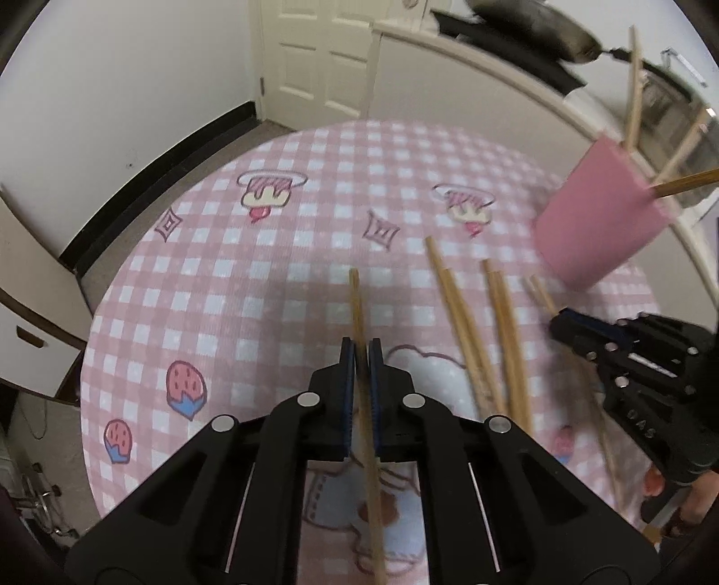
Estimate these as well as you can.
1. Would you say the white door @ (x=315, y=54) sits under 46 centimetres away from the camera? Answer yes or no.
no
2. hey which is further back, the pink checked tablecloth @ (x=225, y=279) or the spot at (x=179, y=92)
the spot at (x=179, y=92)
3. I want to know how far the wooden chopstick @ (x=358, y=305) is from the camera. [centimetres] Round it. Write numbers in words.
fifteen centimetres
4. the camera and the spot at (x=436, y=342) more than 9.1 centimetres apart? Answer yes or no.
yes
5. Estimate the camera's range to the spot at (x=148, y=417). [centimetres] Round it. Write numbers in words.
ten centimetres
